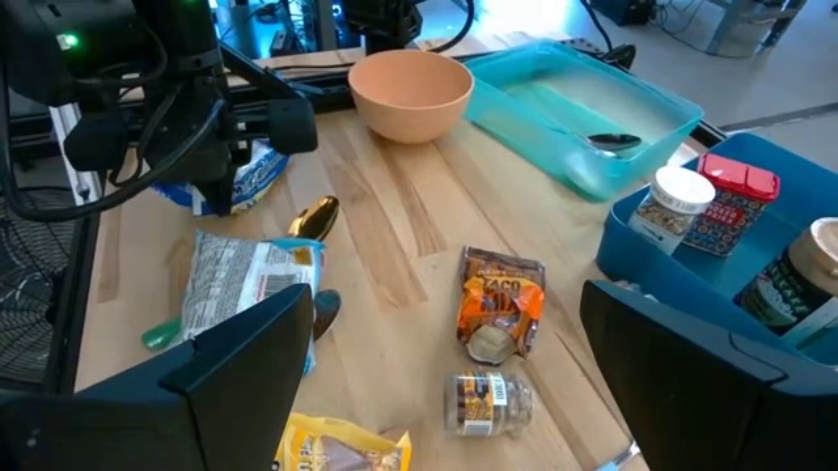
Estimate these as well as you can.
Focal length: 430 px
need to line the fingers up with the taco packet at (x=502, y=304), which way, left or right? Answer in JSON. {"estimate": "right"}
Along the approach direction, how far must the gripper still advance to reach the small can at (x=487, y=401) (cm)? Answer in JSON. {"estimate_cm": 12.5}
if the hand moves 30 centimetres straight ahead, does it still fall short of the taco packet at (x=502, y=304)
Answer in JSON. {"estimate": false}
